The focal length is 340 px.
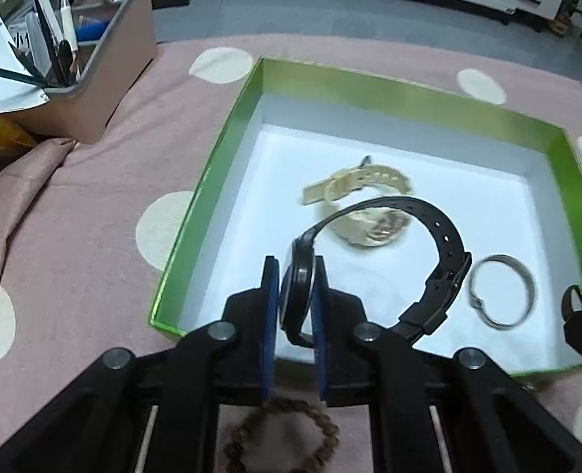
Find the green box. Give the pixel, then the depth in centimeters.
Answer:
(203, 188), 17.3 centimeters

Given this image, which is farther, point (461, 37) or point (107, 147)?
point (461, 37)

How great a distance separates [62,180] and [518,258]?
396mm

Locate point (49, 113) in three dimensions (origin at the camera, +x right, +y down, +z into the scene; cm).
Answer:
(-21.5, -9.8, 23.1)

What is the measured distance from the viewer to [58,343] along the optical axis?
189 mm

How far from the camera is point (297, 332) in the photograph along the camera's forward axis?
0.12 metres

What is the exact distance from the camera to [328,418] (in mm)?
182

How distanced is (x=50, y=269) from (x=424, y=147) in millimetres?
325

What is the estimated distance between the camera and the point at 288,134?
0.28 meters

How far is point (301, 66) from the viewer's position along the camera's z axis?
0.755ft

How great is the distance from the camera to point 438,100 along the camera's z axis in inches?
9.16

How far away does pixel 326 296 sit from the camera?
0.10 meters

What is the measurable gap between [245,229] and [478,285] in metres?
0.18

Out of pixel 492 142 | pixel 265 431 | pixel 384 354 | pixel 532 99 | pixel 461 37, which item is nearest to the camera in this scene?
pixel 384 354

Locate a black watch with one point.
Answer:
(442, 249)

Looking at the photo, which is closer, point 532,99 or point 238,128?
point 238,128

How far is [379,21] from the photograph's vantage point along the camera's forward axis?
49.86 inches

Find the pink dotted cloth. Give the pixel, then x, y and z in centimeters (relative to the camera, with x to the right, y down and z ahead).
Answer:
(69, 215), at (-17.9, -0.9, 23.6)

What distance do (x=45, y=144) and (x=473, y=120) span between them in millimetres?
374

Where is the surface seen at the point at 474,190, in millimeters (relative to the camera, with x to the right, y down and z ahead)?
(163, -35, 270)
